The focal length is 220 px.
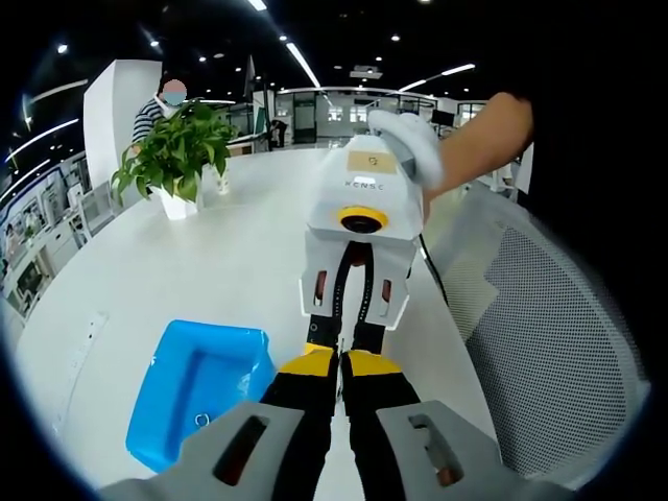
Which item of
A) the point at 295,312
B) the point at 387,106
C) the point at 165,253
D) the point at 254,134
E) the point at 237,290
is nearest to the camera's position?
the point at 295,312

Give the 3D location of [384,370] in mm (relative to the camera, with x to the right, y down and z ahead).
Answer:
(20, 50, 82)

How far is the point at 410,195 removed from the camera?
0.106 meters

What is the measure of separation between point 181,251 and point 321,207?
1.429 ft

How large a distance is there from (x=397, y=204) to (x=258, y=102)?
6.839 ft

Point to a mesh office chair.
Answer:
(564, 334)

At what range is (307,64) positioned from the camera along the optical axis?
12.031ft

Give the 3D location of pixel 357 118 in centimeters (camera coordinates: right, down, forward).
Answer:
(51.2, -354.8, 512.8)

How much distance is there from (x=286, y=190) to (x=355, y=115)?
5.634 m

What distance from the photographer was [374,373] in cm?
8.0

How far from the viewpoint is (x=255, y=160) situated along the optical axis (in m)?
1.269

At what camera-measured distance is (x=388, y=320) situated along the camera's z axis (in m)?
0.148

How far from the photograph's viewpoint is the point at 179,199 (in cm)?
50.0

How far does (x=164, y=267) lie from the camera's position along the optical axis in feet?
1.123

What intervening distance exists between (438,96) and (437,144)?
692.0 centimetres

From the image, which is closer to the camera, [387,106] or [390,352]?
[390,352]

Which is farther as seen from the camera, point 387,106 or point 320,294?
point 387,106

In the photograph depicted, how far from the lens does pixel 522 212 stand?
21.5cm
